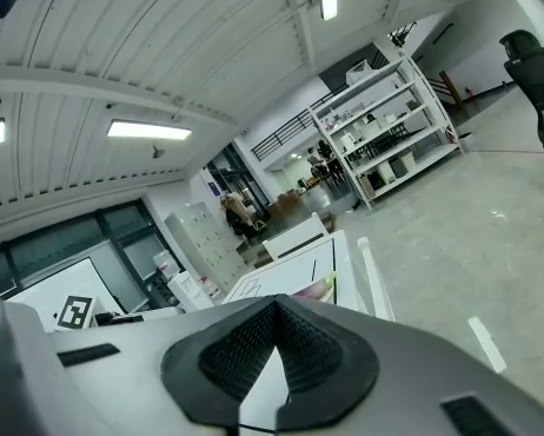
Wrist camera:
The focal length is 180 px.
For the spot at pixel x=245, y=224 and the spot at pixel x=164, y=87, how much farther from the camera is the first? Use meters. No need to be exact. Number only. 2.6
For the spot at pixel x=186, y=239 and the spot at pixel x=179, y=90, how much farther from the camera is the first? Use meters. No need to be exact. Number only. 1.2
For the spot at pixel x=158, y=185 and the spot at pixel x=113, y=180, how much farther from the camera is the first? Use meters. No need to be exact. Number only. 0.8
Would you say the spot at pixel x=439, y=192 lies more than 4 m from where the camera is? no
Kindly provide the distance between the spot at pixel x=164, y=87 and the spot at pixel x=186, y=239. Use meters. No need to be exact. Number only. 2.3
